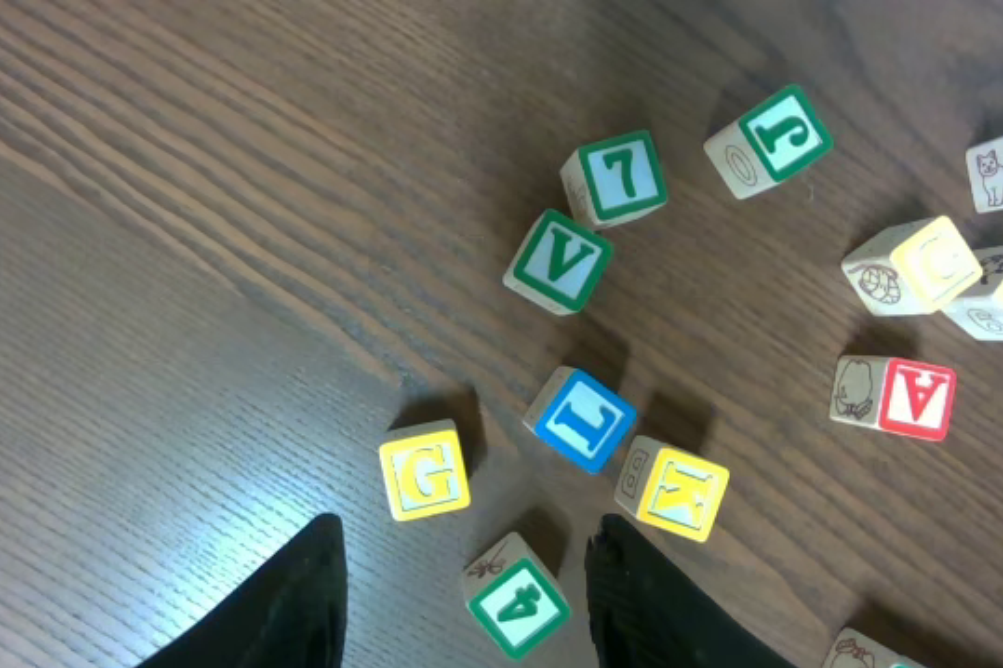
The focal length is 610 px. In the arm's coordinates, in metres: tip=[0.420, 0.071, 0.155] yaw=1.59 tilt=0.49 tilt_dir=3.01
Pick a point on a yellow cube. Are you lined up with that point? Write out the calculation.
Yellow cube: at (423, 464)
Spot straight below the gripper: (431, 436)
Gap right in the picture: about -0.002 m
Gap up in the picture: about -0.010 m
Picture right, in the arm's axes = (cos(yaw), sin(yaw)) = (cos(1.59), sin(1.59)) = (-0.019, 1.000)
Picture up, in the arm's axes = (-sin(yaw), cos(yaw)) = (-1.000, -0.019)
Move = gap right * picture right + gap up * picture up = -0.002 * (-0.019, 1.000) + (-0.010) * (-1.000, -0.019) = (0.010, -0.002) m
Goal = tip + move = (0.420, 0.071) + (0.010, -0.002) = (0.430, 0.069) m
Distance to move = sqrt(0.010^2 + (-0.002)^2) = 0.010 m
Lined up (within 0.02 m)? 0.010 < 0.02, so yes
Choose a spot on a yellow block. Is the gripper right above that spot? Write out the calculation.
Yellow block: at (687, 482)
Spot straight below the gripper: (431, 436)
Gap right in the picture: about 0.099 m
Gap up in the picture: about -0.018 m
Picture right, in the arm's axes = (cos(yaw), sin(yaw)) = (cos(1.59), sin(1.59)) = (-0.019, 1.000)
Picture up, in the arm's axes = (-sin(yaw), cos(yaw)) = (-1.000, -0.019)
Move = gap right * picture right + gap up * picture up = 0.099 * (-0.019, 1.000) + (-0.018) * (-1.000, -0.019) = (0.016, 0.099) m
Goal = tip + move = (0.420, 0.071) + (0.016, 0.099) = (0.436, 0.170) m
Distance to move = sqrt(0.016^2 + 0.099^2) = 0.100 m
Lined up (within 0.02 m)? 0.100 >= 0.02, so no
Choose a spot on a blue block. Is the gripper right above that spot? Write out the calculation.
Blue block: at (588, 419)
Spot straight below the gripper: (431, 436)
Gap right in the picture: about 0.060 m
Gap up in the picture: about 0.007 m
Picture right, in the arm's axes = (cos(yaw), sin(yaw)) = (cos(1.59), sin(1.59)) = (-0.019, 1.000)
Picture up, in the arm's axes = (-sin(yaw), cos(yaw)) = (-1.000, -0.019)
Move = gap right * picture right + gap up * picture up = 0.060 * (-0.019, 1.000) + 0.007 * (-1.000, -0.019) = (-0.008, 0.060) m
Goal = tip + move = (0.420, 0.071) + (-0.008, 0.060) = (0.412, 0.131) m
Distance to move = sqrt((-0.008)^2 + 0.060^2) = 0.061 m
Lined up (within 0.02 m)? 0.061 >= 0.02, so no
